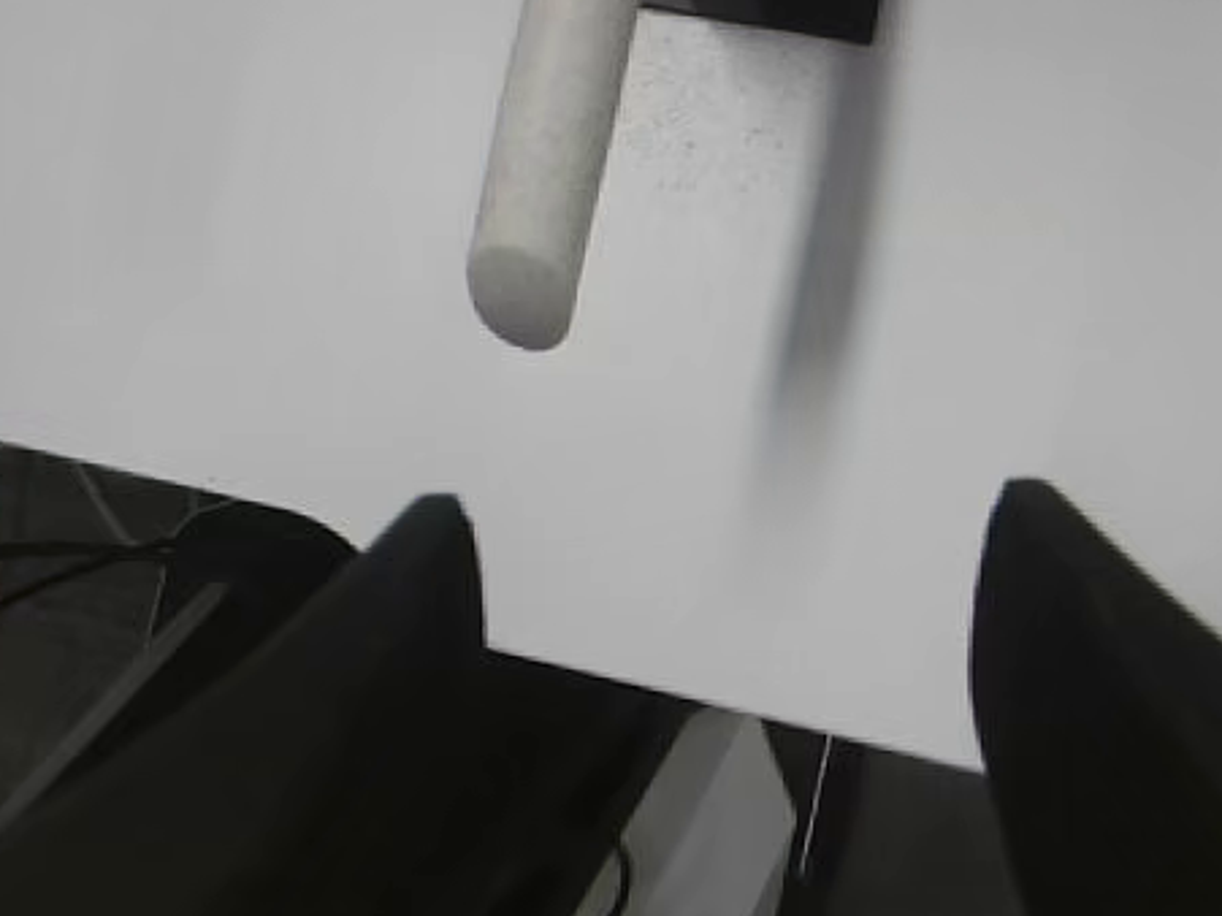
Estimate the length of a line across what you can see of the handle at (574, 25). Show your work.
Physical size ≈ 1.8 cm
Opposite edges: (520, 13), (629, 37)
Size in pixels = √((629 − 520)² + (37 − 13)²) = 112 px
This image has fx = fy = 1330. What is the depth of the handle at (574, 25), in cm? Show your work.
Depth = focal length × physical size ÷ size in pixels = 1330 × 1.8 ÷ 112 = 21.4 cm
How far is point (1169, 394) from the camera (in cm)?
34.4
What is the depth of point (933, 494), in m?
0.353
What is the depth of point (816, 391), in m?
0.358
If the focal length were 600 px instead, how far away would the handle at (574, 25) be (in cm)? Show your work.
Depth = focal length × physical size ÷ size in pixels = 600 × 1.8 ÷ 112 = 9.6 cm
